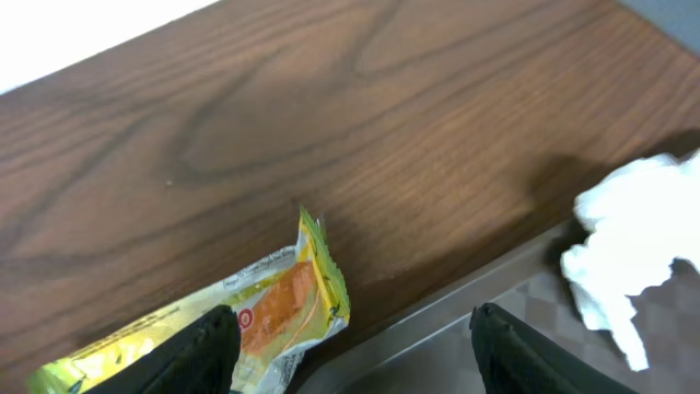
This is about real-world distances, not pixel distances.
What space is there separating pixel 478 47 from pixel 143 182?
212mm

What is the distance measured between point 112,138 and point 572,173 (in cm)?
25.2

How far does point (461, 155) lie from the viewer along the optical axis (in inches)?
7.51

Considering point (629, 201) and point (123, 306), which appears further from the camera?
point (123, 306)

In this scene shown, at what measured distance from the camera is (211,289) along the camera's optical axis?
0.15 meters

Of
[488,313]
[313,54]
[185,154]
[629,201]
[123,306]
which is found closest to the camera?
[488,313]

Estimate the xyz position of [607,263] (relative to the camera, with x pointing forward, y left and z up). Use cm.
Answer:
(13.4, -9.7, -2.5)

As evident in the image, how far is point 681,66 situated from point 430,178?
0.18m

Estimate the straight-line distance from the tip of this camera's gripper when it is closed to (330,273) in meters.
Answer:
0.04

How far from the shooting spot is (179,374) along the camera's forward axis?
0.07 metres

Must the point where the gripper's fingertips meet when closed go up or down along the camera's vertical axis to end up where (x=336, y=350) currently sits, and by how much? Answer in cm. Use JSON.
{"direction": "down", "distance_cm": 3.1}

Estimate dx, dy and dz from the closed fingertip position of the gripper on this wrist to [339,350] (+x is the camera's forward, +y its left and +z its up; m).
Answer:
(0.055, 0.005, -0.031)

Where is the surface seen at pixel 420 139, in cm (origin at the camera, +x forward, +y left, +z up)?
(19.5, -3.7, 3.2)

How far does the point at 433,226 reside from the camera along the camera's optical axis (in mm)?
174

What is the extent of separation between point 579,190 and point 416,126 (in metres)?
0.09

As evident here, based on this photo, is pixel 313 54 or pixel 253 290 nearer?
pixel 253 290

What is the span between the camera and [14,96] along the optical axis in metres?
0.21

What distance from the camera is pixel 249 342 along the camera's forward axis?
13.4 centimetres

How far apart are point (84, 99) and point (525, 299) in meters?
0.26

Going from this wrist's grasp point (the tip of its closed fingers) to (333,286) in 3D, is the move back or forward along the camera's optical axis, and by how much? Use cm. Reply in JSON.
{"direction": "forward", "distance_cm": 3.8}

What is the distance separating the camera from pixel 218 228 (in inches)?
6.93

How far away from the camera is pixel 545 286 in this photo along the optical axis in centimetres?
15.8

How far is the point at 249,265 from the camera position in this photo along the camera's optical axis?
6.60 inches

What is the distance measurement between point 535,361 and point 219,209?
156 millimetres

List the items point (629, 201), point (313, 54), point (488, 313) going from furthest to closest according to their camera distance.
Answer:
1. point (313, 54)
2. point (629, 201)
3. point (488, 313)

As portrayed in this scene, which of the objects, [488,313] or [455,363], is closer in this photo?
[488,313]

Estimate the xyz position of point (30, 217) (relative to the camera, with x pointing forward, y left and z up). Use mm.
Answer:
(179, 165, -10)
